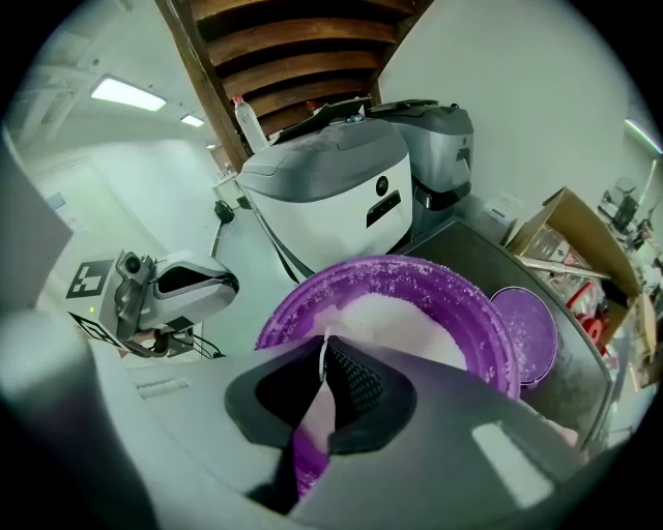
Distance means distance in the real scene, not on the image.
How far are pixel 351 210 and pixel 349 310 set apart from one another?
270mm

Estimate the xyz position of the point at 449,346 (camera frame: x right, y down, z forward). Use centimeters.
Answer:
(10.7, 7.7, 10.9)

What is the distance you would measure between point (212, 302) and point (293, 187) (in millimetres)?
272

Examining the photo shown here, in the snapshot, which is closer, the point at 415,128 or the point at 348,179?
the point at 348,179

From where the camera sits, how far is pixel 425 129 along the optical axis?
497 mm

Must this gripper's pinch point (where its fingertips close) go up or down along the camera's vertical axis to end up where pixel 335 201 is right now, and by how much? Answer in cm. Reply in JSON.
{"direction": "up", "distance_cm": 18.2}

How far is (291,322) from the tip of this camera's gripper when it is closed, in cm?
2.7

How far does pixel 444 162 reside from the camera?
570mm

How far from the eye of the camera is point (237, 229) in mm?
2726

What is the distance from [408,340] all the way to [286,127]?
5.535 feet

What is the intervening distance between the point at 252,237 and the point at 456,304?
264.0 cm

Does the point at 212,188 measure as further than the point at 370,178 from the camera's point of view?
Yes

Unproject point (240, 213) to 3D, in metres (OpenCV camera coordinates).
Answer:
(-1.955, -1.030, 3.150)

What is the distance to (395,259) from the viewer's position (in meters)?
0.11

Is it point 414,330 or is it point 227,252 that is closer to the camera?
point 414,330

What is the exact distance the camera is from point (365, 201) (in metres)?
0.37

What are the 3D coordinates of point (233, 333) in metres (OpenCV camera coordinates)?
(-0.966, 0.752, 1.362)

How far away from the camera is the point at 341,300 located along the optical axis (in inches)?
5.80

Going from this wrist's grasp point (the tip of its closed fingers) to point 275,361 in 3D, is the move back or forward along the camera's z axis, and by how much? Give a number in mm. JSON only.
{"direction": "back", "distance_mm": 42}

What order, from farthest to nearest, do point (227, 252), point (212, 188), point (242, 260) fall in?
point (212, 188) > point (227, 252) > point (242, 260)

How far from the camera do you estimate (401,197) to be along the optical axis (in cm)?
44.9

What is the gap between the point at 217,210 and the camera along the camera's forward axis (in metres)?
3.02

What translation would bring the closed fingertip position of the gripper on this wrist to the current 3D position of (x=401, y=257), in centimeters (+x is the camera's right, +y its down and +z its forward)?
(6.2, -5.5, 0.5)

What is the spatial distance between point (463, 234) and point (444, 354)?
31.1cm

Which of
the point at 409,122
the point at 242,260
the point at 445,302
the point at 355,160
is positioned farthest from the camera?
the point at 242,260

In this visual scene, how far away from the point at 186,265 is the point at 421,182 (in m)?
0.92

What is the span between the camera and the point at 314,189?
12.13 inches
